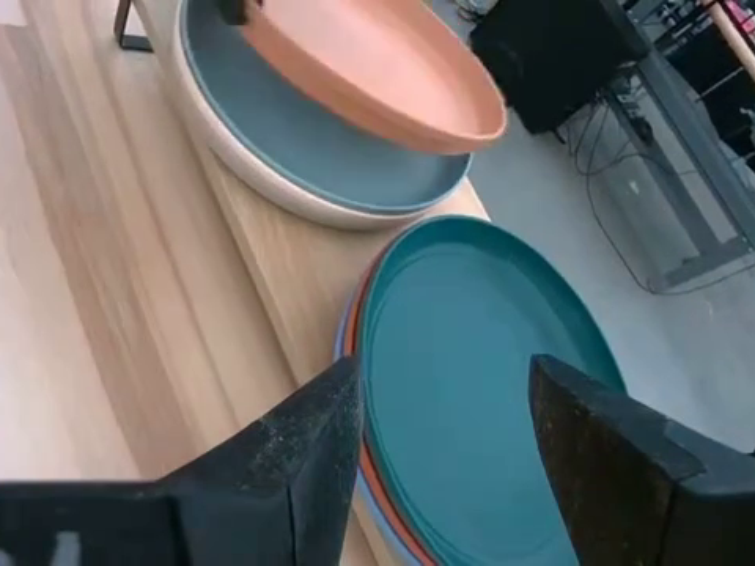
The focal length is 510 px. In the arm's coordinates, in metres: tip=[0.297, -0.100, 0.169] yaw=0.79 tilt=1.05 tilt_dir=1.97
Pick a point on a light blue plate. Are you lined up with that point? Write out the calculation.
Light blue plate: at (298, 150)
Going straight down, the gripper lands at: (210, 502)
Gap right in the image: about -0.008 m (measured in the arm's xy plane; from this camera angle, the point appears right of the landing spot)
Gap up in the image: about 0.170 m
Image right, in the arm's axes = (cos(yaw), sin(yaw)) = (cos(0.79), sin(0.79)) = (0.704, 0.710)
Image up, in the arm's axes = (-sin(yaw), cos(yaw)) = (-0.710, 0.704)
Move = gap right * image right + gap up * image up = -0.008 * (0.704, 0.710) + 0.170 * (-0.710, 0.704) = (-0.126, 0.114) m
New position = tip + move = (0.297, -0.100) + (-0.126, 0.114) = (0.171, 0.014) m
Distance to move = sqrt((-0.126)^2 + 0.114^2) = 0.170 m
Lined up (within 0.02 m)? 0.170 >= 0.02, so no
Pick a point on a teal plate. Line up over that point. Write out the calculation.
Teal plate: at (478, 354)
Going straight down, the gripper lands at: (210, 502)
Gap right in the image: about 0.111 m
Gap up in the image: about 0.077 m
Image right, in the arm's axes = (cos(yaw), sin(yaw)) = (cos(0.79), sin(0.79)) = (0.704, 0.710)
Image up, in the arm's axes = (-sin(yaw), cos(yaw)) = (-0.710, 0.704)
Move = gap right * image right + gap up * image up = 0.111 * (0.704, 0.710) + 0.077 * (-0.710, 0.704) = (0.023, 0.133) m
New position = tip + move = (0.297, -0.100) + (0.023, 0.133) = (0.320, 0.033) m
Distance to move = sqrt(0.023^2 + 0.133^2) = 0.135 m
Lined up already (within 0.02 m)? 0.135 >= 0.02, so no
